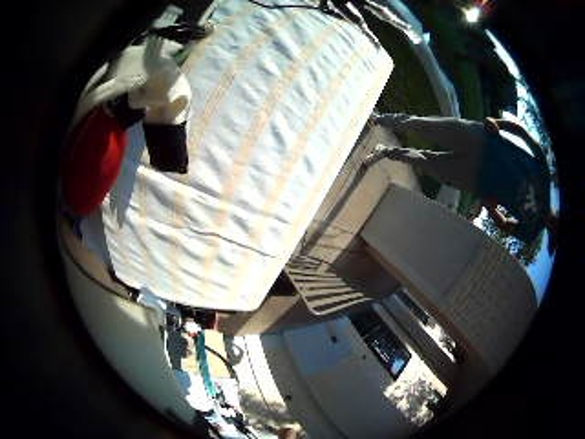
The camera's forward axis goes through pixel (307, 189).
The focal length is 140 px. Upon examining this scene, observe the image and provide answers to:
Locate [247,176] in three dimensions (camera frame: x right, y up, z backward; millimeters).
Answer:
(-77, 34, -176)

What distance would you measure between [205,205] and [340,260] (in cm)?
184.4

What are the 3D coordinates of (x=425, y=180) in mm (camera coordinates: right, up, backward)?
(2137, 383, -1913)

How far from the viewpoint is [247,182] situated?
0.586ft

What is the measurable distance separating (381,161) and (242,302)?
154.3cm

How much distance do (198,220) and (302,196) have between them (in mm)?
165

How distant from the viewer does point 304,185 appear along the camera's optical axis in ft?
0.71

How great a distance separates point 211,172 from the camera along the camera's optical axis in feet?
0.50

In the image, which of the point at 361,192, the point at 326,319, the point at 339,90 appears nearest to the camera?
the point at 339,90

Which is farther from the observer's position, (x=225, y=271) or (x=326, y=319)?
(x=326, y=319)

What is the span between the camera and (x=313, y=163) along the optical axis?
209 mm

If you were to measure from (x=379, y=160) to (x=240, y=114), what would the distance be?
1.32 metres

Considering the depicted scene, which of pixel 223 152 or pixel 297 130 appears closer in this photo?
pixel 223 152

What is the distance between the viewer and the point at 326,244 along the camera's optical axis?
143.4 centimetres

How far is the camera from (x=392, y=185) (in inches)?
58.86

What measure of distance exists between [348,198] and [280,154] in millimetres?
1203

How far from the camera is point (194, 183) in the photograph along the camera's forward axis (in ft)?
0.49

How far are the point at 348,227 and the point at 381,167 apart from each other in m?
0.75

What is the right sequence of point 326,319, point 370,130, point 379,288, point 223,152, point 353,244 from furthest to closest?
point 379,288 → point 326,319 → point 353,244 → point 370,130 → point 223,152

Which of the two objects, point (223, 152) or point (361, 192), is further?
point (361, 192)

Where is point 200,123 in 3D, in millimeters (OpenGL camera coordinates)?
(-125, 94, -124)

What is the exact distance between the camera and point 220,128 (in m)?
0.14

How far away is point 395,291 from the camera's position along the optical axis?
200.23 inches
